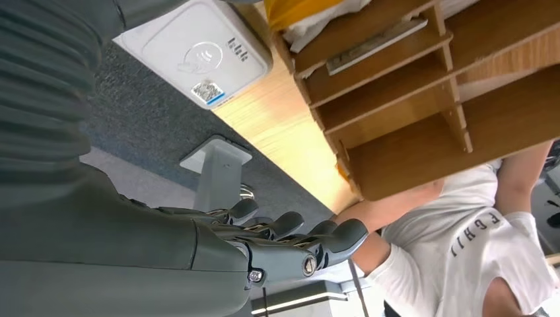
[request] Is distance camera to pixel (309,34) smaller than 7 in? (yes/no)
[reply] no
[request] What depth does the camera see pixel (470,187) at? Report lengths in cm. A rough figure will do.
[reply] 77 cm
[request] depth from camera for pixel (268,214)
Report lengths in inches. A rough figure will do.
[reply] 96 in
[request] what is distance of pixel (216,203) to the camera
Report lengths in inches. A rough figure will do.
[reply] 54 in
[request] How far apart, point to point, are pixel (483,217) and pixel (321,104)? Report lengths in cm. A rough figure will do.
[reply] 76 cm
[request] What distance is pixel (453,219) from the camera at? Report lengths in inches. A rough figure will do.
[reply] 30 in
